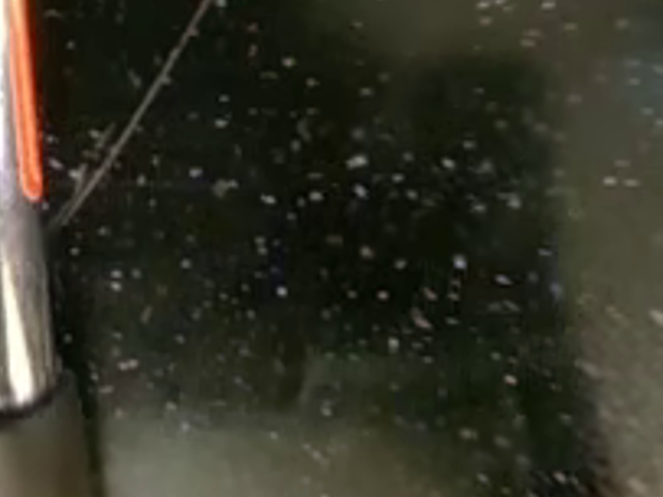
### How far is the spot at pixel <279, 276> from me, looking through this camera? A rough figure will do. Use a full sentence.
The spot at pixel <279, 276> appears at a camera distance of 9 cm.

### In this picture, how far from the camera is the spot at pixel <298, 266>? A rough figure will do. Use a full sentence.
The camera sees the spot at pixel <298, 266> at a depth of 9 cm.

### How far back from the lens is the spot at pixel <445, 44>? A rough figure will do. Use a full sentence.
In camera coordinates, the spot at pixel <445, 44> has a depth of 8 cm.

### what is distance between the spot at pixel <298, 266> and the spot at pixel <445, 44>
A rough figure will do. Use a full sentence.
The actual distance between the spot at pixel <298, 266> and the spot at pixel <445, 44> is close to 2 cm.

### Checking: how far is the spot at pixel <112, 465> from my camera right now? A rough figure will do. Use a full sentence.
The estimated depth of the spot at pixel <112, 465> from the camera is 9 cm.

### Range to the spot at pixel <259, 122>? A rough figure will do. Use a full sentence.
The camera is separated from the spot at pixel <259, 122> by 8 cm.

